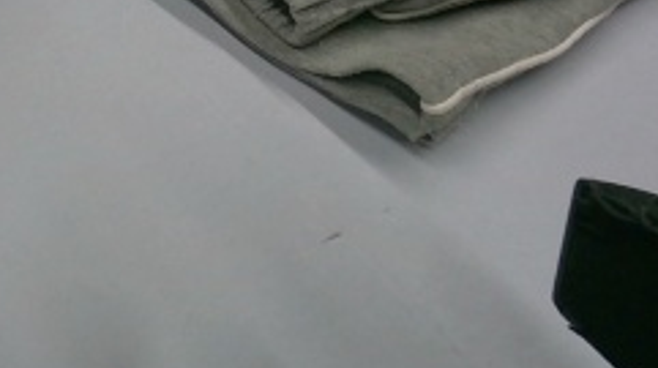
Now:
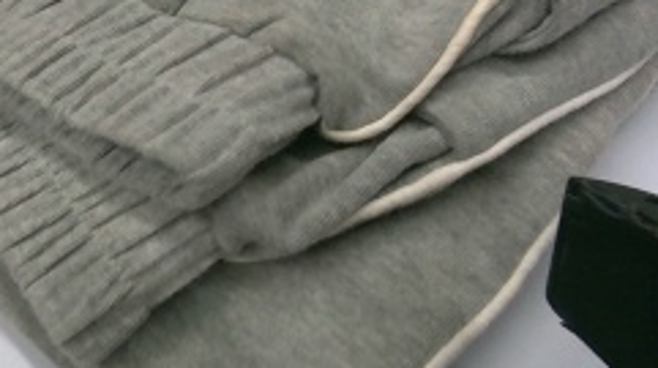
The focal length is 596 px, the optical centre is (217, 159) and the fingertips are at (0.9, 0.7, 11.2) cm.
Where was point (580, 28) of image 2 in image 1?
out of view
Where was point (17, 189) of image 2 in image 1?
out of view
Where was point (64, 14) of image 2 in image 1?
out of view
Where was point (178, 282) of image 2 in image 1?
[367, 1]
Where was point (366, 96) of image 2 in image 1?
out of view
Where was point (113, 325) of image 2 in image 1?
[328, 11]
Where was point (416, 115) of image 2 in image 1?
out of view
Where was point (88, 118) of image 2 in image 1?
out of view
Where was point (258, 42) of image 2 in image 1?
out of view
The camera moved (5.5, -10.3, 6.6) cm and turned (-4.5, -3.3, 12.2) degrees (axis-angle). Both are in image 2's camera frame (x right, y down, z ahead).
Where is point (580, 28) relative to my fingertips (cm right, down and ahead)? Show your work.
In image 1: out of view, so can't triangulate
Estimated depth ≈ 12.7 cm
Right of the camera = (x − centre x) × depth / focal length = (580 − 217) × 12.7 / 596 = 7.7 cm
Down from the camera = (y − centre y) × depth / focal length = (28 − 159) × 12.7 / 596 = -2.8 cm
From the fingertips = (right, down, depth) − fingertips = (7.7, -2.8, 12.7) − (0.9, 0.7, 11.2) = (6.8, -3.5, 1.5) cm
Would closing now pinch that exact spot? no
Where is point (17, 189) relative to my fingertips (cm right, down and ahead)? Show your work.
In image 1: out of view, so can't triangulate
Estimated depth ≈ 13.5 cm
Right of the camera = (x − centre x) × depth / focal length = (17 − 217) × 13.5 / 596 = -4.5 cm
Down from the camera = (y − centre y) × depth / focal length = (189 − 159) × 13.5 / 596 = 0.7 cm
From the fingertips = (right, down, depth) − fingertips = (-4.5, 0.7, 13.5) − (0.9, 0.7, 11.2) = (-5.4, 0.0, 2.3) cm
Would closing now pinch that exact spot? no
